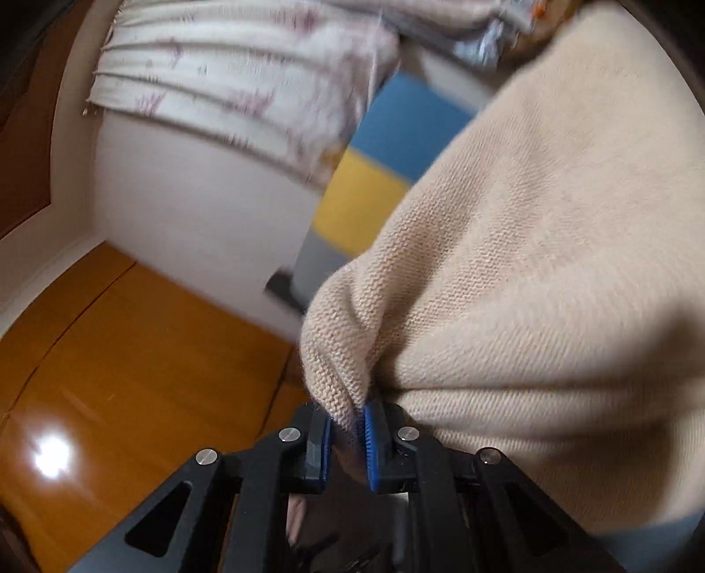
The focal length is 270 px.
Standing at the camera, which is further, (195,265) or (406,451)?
(195,265)

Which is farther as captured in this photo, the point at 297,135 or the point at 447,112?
the point at 297,135

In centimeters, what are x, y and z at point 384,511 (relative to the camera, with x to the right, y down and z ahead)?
(5.5, 30.4, 31.7)

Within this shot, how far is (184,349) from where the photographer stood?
1.40 metres

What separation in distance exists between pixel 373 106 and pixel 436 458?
3.379 feet

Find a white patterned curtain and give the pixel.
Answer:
[229, 66]

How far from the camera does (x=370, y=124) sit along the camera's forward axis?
80.1 cm

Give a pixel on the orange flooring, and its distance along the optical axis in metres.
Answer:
[132, 353], 1.204 metres

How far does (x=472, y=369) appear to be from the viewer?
0.08m

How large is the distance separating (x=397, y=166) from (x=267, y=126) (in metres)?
0.60

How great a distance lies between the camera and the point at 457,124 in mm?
691

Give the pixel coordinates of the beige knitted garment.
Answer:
[551,287]

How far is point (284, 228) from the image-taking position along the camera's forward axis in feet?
4.37

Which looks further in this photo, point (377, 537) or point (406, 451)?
point (377, 537)

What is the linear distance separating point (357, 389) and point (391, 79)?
1.03 metres

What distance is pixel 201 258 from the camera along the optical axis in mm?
1529

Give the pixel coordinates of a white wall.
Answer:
(198, 212)

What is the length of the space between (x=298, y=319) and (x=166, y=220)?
3.593ft

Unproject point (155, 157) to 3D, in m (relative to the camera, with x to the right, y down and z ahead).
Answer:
(-1.103, -0.862, 1.091)

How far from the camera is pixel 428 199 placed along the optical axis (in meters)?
0.10

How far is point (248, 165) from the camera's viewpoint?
3.722ft
